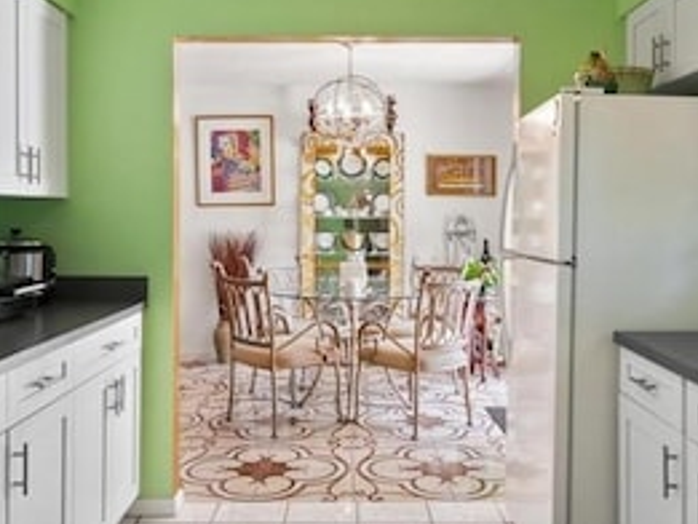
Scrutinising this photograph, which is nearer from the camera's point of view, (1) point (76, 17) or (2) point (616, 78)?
(2) point (616, 78)

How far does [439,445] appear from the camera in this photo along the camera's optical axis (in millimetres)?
4491

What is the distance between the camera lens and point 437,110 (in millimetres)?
6874

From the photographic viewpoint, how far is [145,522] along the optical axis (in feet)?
11.2

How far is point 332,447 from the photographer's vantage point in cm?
441

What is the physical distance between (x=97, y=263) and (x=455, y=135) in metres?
4.24

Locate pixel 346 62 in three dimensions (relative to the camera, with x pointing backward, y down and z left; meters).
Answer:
(-6.06, -1.61, 0.02)

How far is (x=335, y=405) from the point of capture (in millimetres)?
5258

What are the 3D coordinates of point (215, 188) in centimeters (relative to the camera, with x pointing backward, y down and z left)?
(-672, -66, 117)

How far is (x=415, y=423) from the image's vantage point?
15.1 ft

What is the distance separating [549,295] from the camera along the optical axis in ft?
8.67

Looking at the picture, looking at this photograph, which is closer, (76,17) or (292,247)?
(76,17)

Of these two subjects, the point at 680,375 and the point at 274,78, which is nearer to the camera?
the point at 680,375

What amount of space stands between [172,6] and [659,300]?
7.68 feet

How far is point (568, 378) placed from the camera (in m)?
2.59

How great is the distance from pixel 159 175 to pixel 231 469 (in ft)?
5.29

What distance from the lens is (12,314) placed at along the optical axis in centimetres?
274

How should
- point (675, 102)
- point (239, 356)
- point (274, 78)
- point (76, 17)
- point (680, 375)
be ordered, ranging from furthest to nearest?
point (274, 78) → point (239, 356) → point (76, 17) → point (675, 102) → point (680, 375)

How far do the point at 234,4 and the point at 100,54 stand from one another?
635 mm

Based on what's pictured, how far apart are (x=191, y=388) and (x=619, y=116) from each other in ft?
13.5

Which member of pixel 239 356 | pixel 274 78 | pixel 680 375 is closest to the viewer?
pixel 680 375

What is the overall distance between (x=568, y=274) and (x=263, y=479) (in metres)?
2.04

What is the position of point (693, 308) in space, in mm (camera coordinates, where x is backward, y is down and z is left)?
(-2569, 151, -1157)
